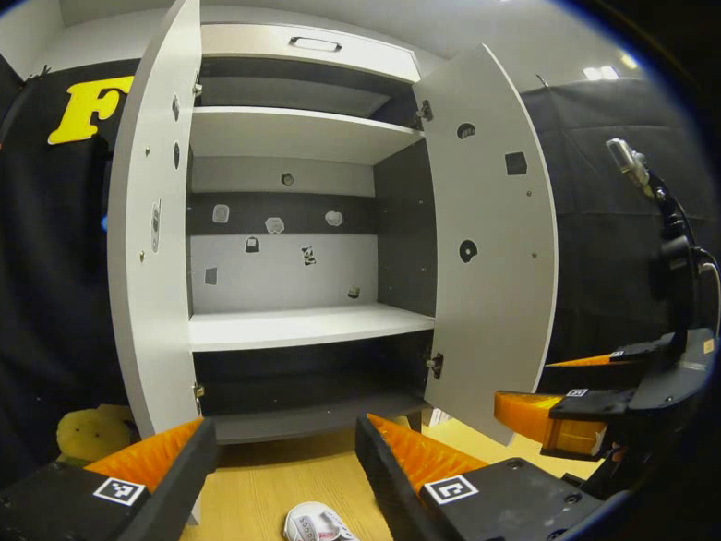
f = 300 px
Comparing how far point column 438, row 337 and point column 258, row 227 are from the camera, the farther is point column 258, row 227.
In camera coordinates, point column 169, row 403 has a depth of twenty centimetres.
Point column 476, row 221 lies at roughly forty-seven centimetres from the camera.
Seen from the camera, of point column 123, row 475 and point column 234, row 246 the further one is point column 234, row 246.
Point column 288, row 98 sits sixty-two centimetres from the camera.
